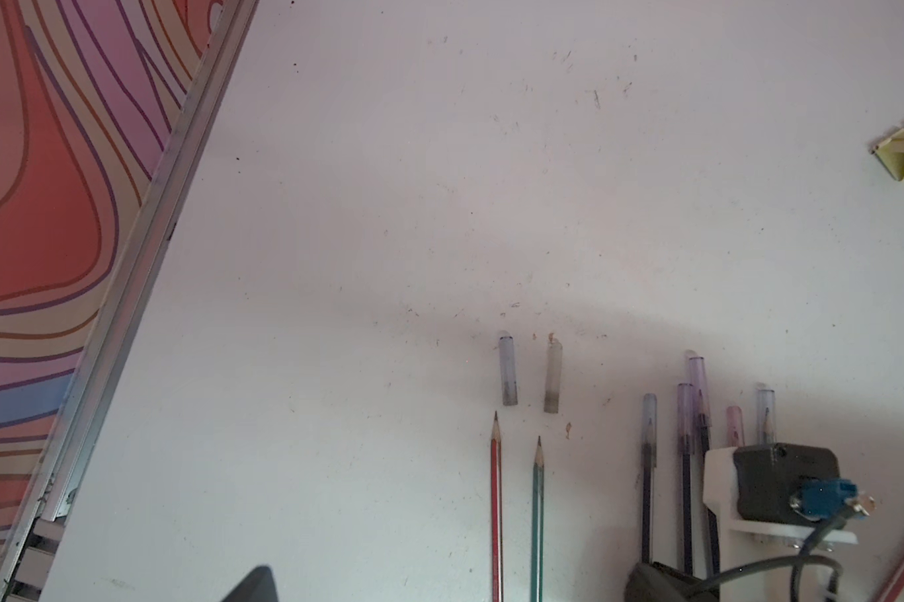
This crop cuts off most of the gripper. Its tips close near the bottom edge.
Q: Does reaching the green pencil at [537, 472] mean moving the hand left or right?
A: From what I can see, right.
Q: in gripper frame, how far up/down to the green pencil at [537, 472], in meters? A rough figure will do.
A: Shift 0.13 meters down.
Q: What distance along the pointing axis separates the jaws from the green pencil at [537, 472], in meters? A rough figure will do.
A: Something like 0.17 meters.
